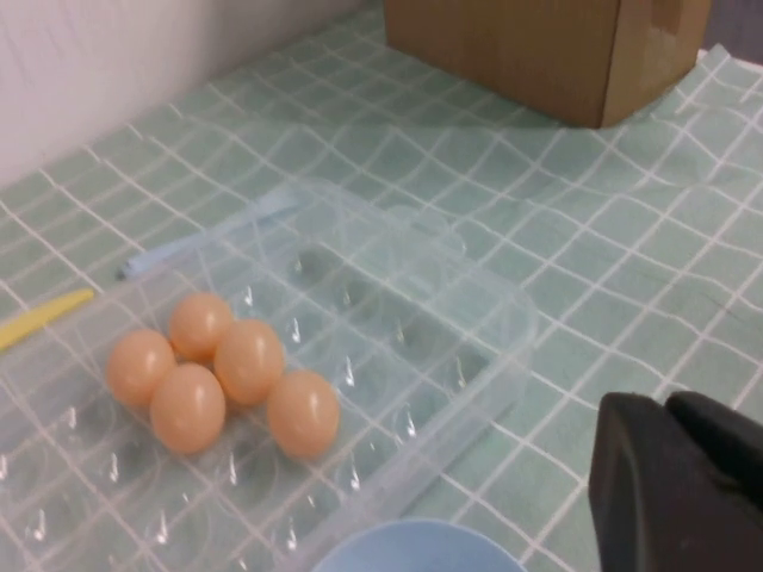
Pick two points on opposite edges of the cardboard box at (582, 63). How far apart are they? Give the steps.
Physical size ≈ 26.3 cm
Opposite edges: (429, 63), (694, 63)
Size in pixels = 694 − 429 = 265 px
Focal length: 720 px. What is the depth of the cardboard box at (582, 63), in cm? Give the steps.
Distance = focal length × physical size / size in pixels = 720 × 26.3 / 265 = 71.5 cm
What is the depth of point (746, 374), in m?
0.448
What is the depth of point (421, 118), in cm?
70.7
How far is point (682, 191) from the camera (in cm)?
58.5
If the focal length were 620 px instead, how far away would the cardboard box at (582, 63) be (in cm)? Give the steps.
Distance = focal length × physical size / size in pixels = 620 × 26.3 / 265 = 61.5 cm
